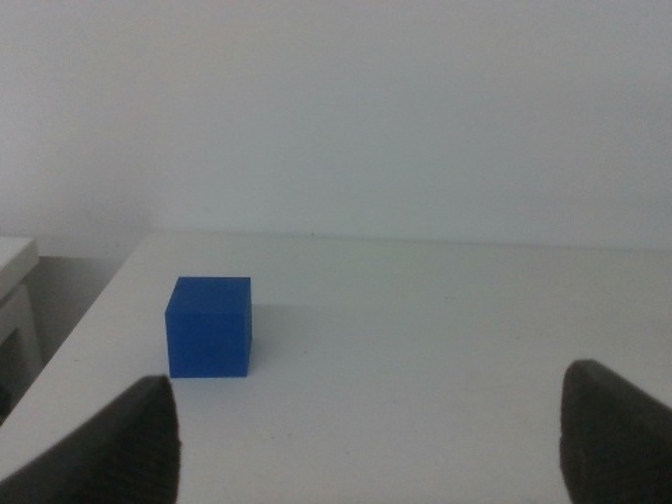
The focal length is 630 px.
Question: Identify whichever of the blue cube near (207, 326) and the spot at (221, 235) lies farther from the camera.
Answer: The spot at (221, 235).

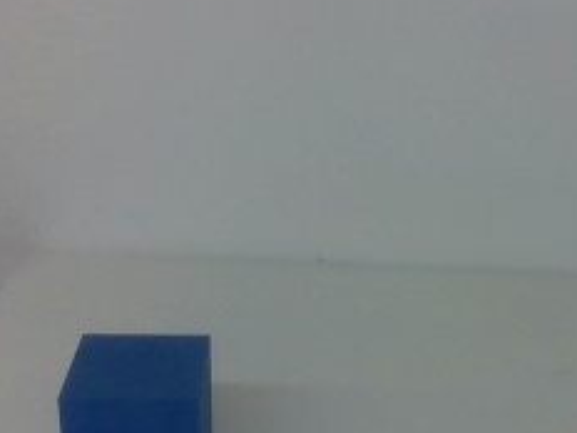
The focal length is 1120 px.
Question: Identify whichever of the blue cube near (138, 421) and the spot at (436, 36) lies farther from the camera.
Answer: The spot at (436, 36).

